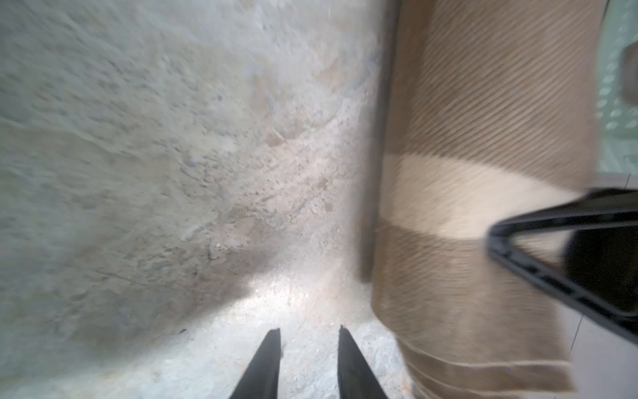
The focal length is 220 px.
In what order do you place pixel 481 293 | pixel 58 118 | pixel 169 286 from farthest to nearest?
1. pixel 481 293
2. pixel 169 286
3. pixel 58 118

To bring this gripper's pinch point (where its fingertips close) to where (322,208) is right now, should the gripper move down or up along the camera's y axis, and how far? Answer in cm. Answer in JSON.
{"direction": "up", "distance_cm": 4.9}

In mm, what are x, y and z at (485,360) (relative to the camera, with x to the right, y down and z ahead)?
(88, 72, 112)

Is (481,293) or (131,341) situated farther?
(481,293)

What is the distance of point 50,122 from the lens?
0.214ft

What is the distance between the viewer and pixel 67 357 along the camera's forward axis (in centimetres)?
7.6

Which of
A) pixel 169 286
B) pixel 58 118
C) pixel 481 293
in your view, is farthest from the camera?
pixel 481 293

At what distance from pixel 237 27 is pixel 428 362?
0.585 ft

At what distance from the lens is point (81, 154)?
0.070 meters

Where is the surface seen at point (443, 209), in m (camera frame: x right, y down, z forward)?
(0.061, 0.002, 0.103)

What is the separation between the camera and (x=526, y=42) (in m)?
0.081

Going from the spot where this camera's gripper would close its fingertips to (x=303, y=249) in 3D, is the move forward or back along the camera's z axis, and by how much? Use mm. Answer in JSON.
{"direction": "forward", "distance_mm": 24}

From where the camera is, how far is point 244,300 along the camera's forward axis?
0.106 metres

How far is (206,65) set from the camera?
0.271 ft

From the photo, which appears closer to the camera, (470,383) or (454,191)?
(454,191)

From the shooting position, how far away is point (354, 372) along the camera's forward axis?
2.66 inches

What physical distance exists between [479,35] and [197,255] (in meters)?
0.138

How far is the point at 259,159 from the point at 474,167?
0.092 metres

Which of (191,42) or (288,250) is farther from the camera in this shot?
(288,250)

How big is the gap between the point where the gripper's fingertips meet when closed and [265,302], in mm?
29

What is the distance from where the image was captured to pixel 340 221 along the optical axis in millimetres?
129

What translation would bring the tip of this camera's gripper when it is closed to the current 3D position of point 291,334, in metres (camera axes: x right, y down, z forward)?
(-0.011, 0.016, 0.029)

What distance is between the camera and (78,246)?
7.3 centimetres

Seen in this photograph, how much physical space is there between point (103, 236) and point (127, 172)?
0.022 m

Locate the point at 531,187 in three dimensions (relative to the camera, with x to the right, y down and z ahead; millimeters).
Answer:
(92, -7, 94)

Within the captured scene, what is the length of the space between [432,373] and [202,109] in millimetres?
171

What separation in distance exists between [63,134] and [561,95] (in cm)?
16.9
